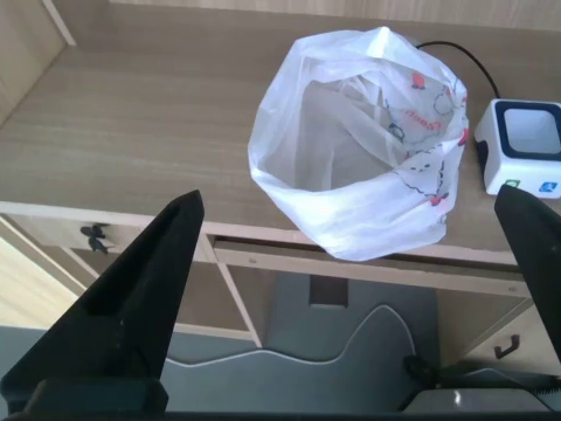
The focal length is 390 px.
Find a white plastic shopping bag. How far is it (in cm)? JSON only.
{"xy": [360, 139], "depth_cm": 53.4}
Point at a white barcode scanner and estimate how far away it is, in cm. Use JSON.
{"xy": [528, 145], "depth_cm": 46.9}
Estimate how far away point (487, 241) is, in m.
0.460
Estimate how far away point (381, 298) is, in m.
1.154
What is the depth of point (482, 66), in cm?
62.7
